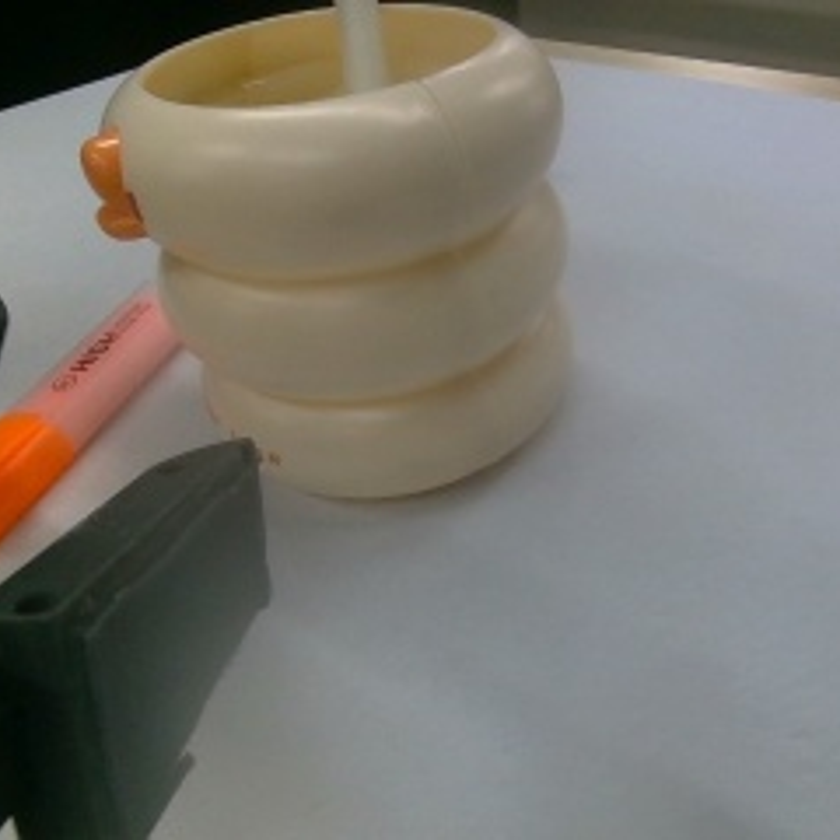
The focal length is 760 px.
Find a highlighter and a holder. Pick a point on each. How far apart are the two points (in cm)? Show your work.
Highlighter: at (40, 432), depth ≈ 20.8 cm
Holder: at (362, 264), depth ≈ 14.9 cm
Gap across the image ≈ 10.8 cm
Depth gap = 20.8 - 14.9 = 5.9 cm
Total distance = sqrt(gap across the image^2 + depth gap^2) = sqrt(10.8^2 + 5.9^2) = 12.3 cm
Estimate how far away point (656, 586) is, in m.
0.17
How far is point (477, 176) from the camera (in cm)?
14.7
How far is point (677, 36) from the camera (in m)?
1.47
